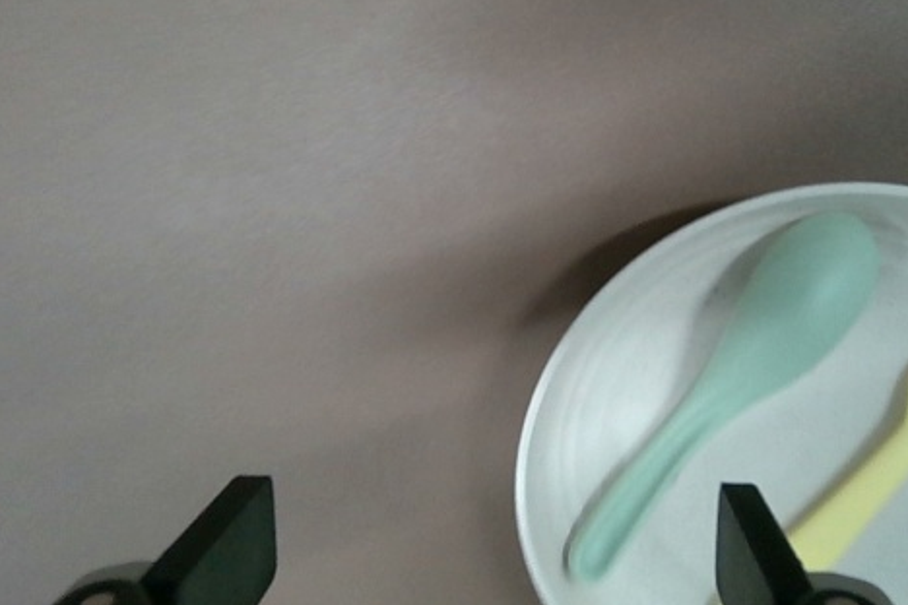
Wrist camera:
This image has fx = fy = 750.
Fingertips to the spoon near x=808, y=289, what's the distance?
12.4 centimetres in a straight line.

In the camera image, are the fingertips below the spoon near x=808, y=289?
Yes.

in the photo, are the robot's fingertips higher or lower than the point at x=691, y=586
The robot's fingertips are higher in the photo.

